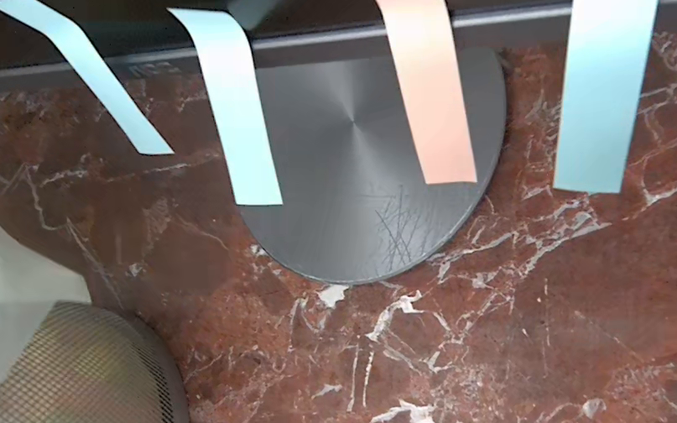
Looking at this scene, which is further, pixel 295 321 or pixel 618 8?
pixel 295 321

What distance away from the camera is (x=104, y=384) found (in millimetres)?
352

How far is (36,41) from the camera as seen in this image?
8.87 inches

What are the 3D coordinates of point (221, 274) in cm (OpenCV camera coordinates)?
(-8.1, 4.3, 41.7)

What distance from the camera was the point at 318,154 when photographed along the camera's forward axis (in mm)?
385

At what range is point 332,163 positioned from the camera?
1.241 feet

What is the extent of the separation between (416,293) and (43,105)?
0.397m

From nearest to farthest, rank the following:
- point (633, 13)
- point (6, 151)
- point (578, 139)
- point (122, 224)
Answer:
point (633, 13) < point (578, 139) < point (122, 224) < point (6, 151)

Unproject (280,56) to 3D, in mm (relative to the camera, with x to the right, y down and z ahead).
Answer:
(-19, -49, 200)

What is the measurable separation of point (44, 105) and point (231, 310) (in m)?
0.283

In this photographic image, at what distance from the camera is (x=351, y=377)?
1.155 ft

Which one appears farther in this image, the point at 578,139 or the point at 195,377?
the point at 195,377

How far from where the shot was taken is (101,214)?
486 millimetres

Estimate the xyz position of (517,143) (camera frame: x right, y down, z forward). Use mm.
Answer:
(110, -38, 336)

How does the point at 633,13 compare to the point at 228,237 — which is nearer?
the point at 633,13

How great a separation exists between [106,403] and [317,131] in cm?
20.2

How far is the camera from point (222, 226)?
426mm

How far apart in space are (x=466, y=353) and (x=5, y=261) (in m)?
0.229

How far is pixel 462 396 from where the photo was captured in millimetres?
317

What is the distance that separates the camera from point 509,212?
0.328 metres

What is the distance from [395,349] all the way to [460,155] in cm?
17.8

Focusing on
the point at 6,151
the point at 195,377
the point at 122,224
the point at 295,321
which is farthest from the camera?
the point at 6,151

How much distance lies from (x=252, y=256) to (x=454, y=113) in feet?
0.829
